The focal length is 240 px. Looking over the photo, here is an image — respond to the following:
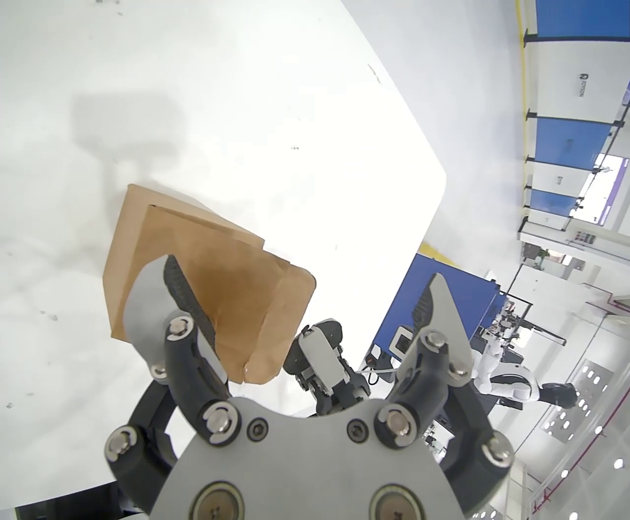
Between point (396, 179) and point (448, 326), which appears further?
point (396, 179)

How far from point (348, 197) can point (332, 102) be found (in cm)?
12.1

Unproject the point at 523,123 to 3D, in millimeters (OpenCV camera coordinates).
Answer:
(3015, -1996, 3024)

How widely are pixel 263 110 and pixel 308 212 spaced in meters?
0.124

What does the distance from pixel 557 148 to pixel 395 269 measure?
5.013m

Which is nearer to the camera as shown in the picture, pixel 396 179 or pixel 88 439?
pixel 88 439

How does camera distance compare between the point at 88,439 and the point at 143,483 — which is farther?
the point at 88,439

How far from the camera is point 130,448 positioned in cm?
6.5

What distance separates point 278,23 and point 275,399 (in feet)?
1.676

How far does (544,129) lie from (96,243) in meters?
5.156

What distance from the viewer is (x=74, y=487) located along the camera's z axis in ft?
0.748

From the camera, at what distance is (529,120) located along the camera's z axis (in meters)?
3.160

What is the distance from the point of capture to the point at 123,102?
0.150 m

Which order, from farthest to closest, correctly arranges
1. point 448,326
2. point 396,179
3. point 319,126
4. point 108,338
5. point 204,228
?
point 396,179, point 319,126, point 108,338, point 204,228, point 448,326

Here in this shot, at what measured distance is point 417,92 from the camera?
1.394 meters

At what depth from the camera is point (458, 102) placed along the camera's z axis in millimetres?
1737

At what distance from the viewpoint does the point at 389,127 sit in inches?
13.14

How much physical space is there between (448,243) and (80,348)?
3.340 m

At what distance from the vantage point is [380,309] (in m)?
0.571

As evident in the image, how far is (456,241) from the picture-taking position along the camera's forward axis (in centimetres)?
303.6

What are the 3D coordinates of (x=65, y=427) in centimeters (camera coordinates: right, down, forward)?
(-23.4, 15.5, 20.3)

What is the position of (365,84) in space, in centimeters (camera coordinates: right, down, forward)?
(7.1, -22.0, 27.6)

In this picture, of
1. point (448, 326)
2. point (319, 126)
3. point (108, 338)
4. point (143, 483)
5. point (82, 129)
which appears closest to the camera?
point (143, 483)
